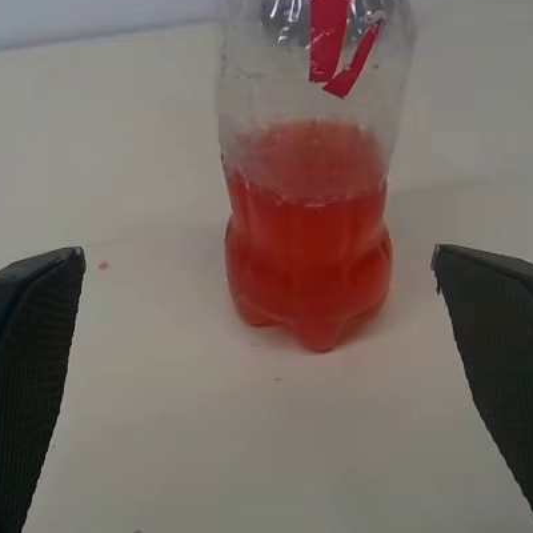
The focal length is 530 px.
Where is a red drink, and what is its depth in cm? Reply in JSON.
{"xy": [305, 243], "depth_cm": 16.0}
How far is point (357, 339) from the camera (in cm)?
18.6
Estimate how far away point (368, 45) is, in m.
0.129
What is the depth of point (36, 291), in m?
0.078
